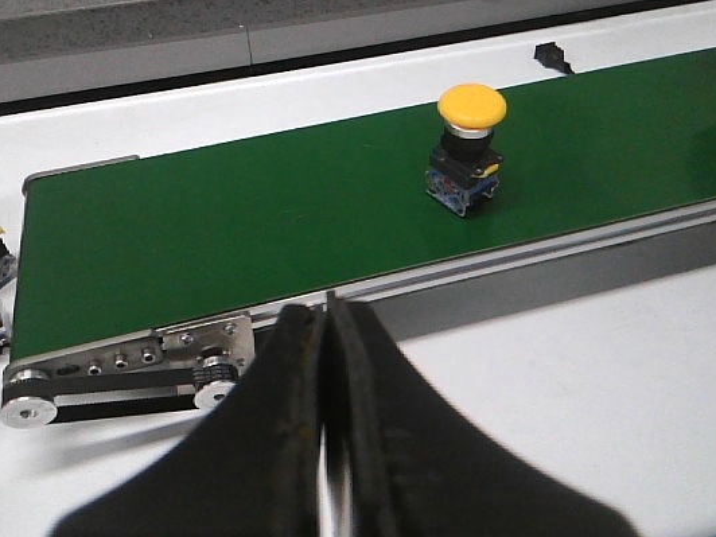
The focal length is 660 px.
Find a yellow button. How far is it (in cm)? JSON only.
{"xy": [474, 106], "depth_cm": 36.8}
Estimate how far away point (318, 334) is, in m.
0.107
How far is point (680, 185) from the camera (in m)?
0.425
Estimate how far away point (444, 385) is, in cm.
40.7
